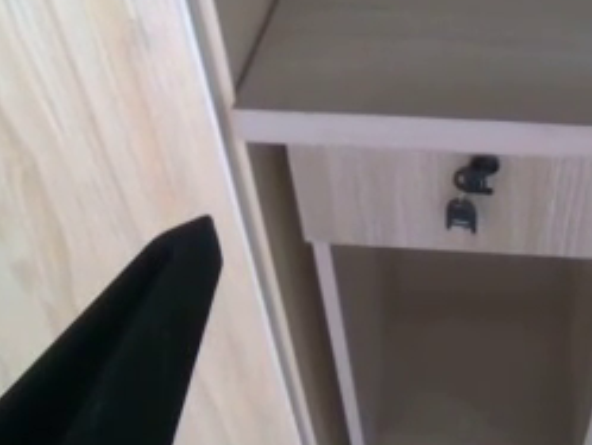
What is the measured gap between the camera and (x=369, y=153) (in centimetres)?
57.9

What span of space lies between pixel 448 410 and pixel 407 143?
55.5 centimetres

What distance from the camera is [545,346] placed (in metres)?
1.041

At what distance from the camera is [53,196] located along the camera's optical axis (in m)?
0.662

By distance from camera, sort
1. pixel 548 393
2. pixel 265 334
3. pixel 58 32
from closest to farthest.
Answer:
pixel 58 32 → pixel 265 334 → pixel 548 393

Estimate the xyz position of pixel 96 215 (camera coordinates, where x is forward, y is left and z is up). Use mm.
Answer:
(667, 154, 4)

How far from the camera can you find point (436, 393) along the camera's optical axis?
1019 mm

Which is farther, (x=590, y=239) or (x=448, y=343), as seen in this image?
(x=448, y=343)

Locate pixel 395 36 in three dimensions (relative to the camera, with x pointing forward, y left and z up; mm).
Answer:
(607, -77, 140)

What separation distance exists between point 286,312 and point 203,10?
31.0 cm

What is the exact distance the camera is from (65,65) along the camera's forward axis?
0.569 metres

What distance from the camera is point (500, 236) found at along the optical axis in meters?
0.612

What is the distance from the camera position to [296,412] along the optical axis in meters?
0.834

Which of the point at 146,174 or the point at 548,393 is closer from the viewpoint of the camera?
the point at 146,174

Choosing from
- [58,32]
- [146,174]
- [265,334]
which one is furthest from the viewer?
[265,334]

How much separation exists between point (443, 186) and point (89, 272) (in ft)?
1.061

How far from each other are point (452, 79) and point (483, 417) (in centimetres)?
56.8

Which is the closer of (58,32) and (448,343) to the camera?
(58,32)

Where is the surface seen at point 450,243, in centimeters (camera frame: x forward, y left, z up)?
(62.6, -12.4, -1.8)

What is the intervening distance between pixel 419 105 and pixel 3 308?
0.453 metres

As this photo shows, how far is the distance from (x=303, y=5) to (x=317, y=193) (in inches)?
5.97

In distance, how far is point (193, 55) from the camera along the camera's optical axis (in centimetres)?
54.0

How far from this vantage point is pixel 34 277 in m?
0.742
